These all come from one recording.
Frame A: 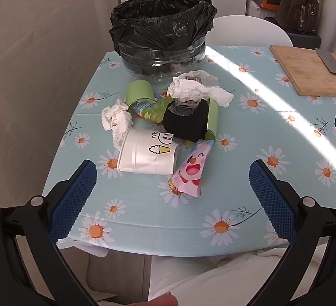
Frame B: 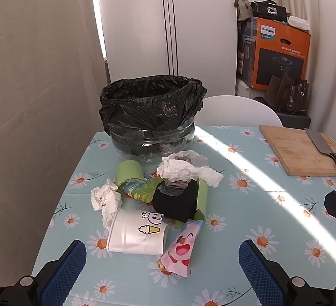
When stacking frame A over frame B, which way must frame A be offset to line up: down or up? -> down
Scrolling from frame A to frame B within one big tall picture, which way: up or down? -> up
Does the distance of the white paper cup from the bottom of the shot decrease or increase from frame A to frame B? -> decrease
